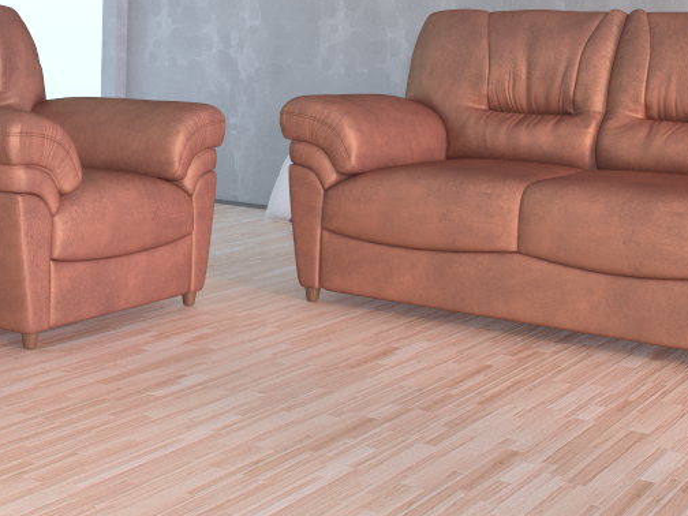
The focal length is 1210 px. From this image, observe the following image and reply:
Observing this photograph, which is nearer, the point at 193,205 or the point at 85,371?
the point at 85,371

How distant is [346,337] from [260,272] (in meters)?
0.96

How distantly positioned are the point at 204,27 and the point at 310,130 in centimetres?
247

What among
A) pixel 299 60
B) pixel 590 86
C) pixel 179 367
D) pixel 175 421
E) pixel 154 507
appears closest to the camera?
pixel 154 507

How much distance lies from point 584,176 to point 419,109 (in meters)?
0.80

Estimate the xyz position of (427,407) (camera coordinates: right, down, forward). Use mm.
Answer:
(187, 337, 2828)

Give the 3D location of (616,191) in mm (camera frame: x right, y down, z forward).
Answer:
(732, -183, 3366)

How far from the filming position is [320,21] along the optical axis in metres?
5.69

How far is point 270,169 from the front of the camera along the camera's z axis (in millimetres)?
5939

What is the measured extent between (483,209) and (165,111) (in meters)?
0.99

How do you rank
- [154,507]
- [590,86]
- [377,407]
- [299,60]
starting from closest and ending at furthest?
[154,507] → [377,407] → [590,86] → [299,60]

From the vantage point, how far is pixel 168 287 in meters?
3.57

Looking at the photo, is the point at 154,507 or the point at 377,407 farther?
the point at 377,407

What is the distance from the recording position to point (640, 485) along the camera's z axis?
7.92ft

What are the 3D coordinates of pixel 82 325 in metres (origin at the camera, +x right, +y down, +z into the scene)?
(-0.74, 0.19, 3.41)

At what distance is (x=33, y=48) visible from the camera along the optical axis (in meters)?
3.88

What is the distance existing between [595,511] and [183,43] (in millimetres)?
4330

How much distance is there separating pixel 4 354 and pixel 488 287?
137 cm

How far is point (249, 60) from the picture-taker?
5922mm

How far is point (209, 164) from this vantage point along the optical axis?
3.67 m

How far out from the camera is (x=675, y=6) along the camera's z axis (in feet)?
16.1

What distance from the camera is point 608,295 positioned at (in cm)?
338

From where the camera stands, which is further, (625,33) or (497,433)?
(625,33)
